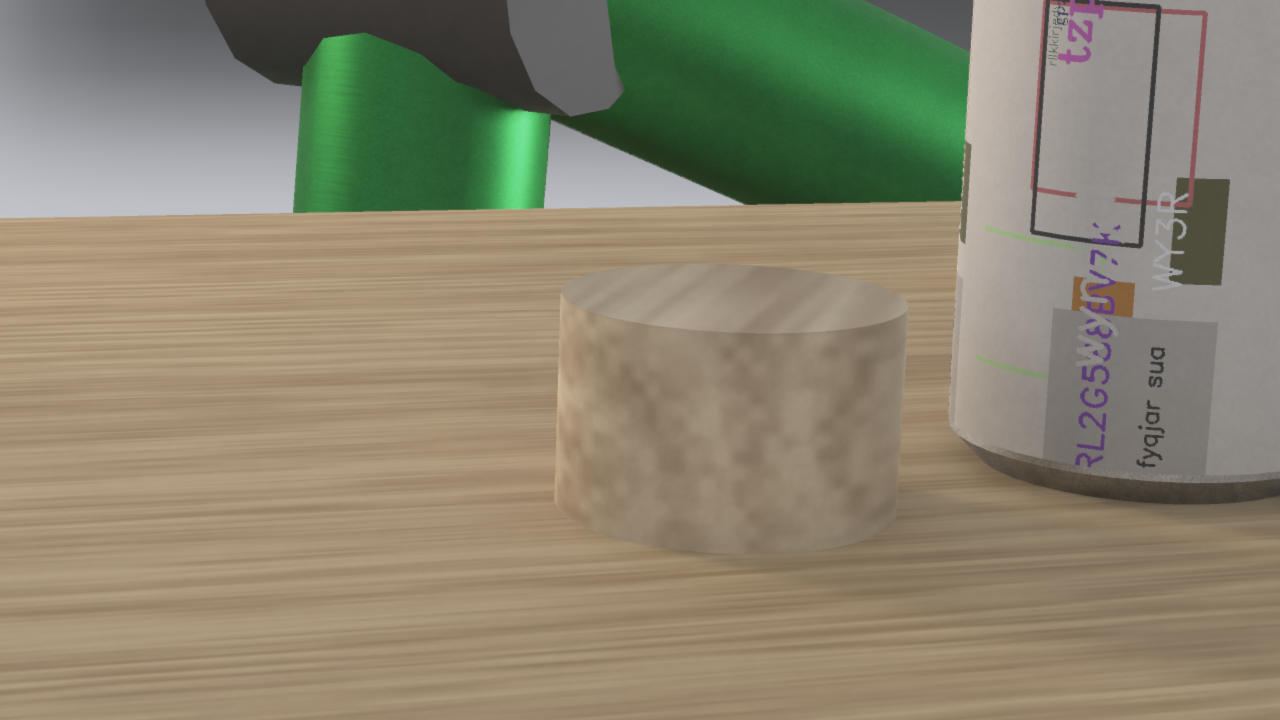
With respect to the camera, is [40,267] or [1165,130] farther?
[40,267]

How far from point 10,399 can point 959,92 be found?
387 millimetres

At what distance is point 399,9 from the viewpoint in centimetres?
64.1

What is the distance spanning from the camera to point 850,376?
321 millimetres

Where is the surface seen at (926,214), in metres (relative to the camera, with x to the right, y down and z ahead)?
(0.060, -0.031, 0.567)

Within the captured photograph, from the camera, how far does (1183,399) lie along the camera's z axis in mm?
342

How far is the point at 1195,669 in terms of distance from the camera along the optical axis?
285mm

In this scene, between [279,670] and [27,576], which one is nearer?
[279,670]

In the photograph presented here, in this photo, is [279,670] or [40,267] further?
[40,267]

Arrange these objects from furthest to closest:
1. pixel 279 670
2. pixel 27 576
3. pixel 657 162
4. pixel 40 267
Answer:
pixel 657 162 → pixel 40 267 → pixel 27 576 → pixel 279 670

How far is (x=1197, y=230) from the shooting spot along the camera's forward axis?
1.107 ft

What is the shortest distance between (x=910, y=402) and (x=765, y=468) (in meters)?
0.085

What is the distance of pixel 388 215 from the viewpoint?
1.780 ft

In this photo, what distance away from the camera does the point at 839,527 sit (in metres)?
0.324

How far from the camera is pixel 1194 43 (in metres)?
0.332

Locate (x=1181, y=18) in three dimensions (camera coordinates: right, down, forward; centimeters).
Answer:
(6.7, -4.2, 33.2)

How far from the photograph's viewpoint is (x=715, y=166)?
70.2 cm

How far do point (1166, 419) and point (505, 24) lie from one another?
0.313m

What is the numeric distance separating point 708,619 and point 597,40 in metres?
0.383

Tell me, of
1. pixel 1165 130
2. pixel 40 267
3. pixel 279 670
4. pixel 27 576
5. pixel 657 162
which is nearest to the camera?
pixel 279 670

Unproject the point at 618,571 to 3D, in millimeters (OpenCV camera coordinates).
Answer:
(-2, 25, 312)

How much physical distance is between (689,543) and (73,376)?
0.391 ft

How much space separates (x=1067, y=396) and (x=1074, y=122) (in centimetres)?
3.5
